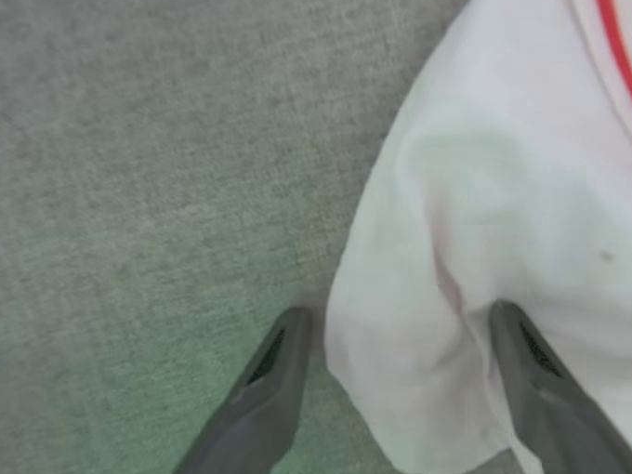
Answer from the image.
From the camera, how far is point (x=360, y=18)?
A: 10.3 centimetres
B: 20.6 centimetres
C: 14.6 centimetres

A

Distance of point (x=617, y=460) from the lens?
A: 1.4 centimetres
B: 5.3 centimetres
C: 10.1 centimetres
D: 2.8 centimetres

B

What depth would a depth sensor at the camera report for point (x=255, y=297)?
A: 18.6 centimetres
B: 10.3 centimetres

B

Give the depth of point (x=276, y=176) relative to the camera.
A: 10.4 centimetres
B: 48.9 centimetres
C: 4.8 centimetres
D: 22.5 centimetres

A

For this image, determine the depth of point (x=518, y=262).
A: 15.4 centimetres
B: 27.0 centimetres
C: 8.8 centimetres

C

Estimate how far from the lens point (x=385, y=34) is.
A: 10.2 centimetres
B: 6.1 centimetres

A

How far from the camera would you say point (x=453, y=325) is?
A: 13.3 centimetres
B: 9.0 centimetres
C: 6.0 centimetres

B

